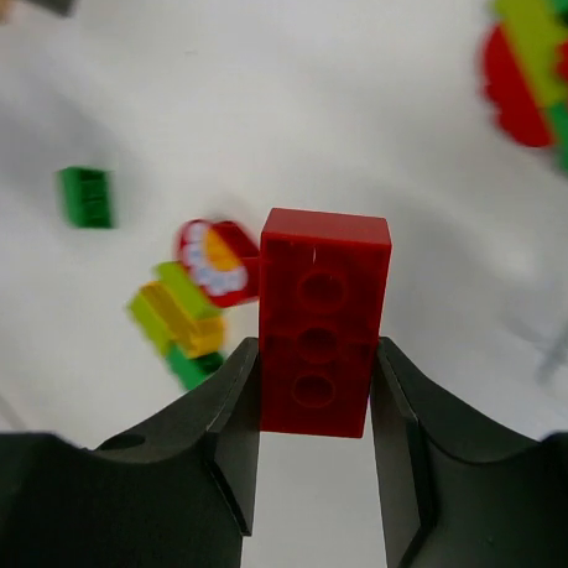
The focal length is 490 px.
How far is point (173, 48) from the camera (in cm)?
34.8
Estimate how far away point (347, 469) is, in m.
0.307
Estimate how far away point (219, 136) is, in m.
0.335
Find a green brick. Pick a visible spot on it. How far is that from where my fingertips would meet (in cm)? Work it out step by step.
Where the fingertips would meet: pixel (316, 348), depth ≈ 14.9 cm
Green brick: pixel (84, 185), depth ≈ 36.7 cm
Ahead = object depth - fingertip depth = 36.7 - 14.9 = 21.8 cm
Right of the fingertips ≈ -18.0 cm
Down from the fingertips ≈ -9.1 cm
Distance = sqrt(ahead^2 + right^2 + down^2) = sqrt(21.8^2 + (-18.0)^2 + (-9.1)^2) = 29.7 cm
